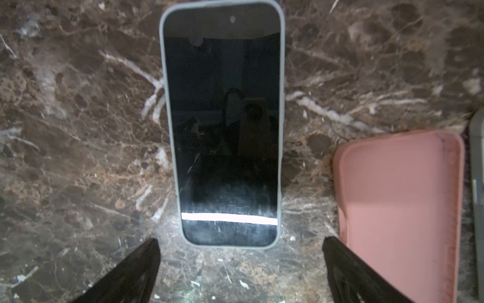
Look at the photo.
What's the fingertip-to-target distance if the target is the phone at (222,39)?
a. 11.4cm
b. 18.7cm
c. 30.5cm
a
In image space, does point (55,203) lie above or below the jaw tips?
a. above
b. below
a
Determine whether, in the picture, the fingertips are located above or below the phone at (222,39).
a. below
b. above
a
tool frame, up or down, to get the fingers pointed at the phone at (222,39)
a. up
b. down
a
